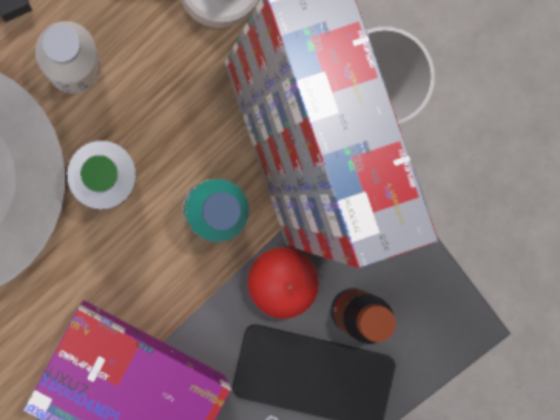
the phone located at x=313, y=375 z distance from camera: 0.84 m.
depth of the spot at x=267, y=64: 0.62 m.
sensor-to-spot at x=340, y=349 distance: 0.85 m.
